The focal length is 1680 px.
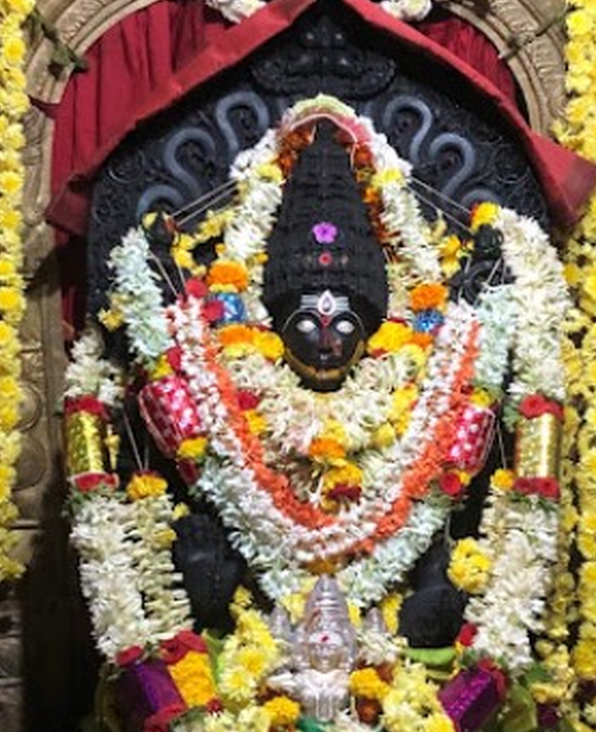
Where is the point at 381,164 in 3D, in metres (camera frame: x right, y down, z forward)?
(0.23, -0.54, 4.56)

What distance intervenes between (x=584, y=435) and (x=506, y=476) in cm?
68

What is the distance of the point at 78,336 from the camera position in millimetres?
5179

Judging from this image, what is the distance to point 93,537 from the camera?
4.37 m

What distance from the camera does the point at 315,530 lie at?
170 inches

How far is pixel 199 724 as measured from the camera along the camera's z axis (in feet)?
13.2

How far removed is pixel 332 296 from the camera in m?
4.45

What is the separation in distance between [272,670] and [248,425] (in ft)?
2.12

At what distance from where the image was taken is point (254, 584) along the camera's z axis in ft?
14.6

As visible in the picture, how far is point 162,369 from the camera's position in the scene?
4424 mm

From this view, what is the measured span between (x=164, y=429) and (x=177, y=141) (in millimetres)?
887

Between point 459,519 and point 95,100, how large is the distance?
177 cm

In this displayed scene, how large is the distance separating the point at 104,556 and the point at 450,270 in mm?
1223

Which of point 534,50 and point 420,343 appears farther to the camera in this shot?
point 534,50

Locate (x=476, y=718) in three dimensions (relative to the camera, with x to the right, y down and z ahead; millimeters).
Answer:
(453, 891, 4193)

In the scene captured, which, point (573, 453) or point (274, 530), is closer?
point (274, 530)

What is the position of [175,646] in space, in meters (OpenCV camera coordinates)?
(-0.31, 0.71, 4.21)

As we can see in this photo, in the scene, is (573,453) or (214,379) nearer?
(214,379)

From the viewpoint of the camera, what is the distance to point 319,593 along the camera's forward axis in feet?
13.9

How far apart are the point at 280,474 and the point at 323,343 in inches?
14.3

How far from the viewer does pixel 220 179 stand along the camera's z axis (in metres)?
4.81
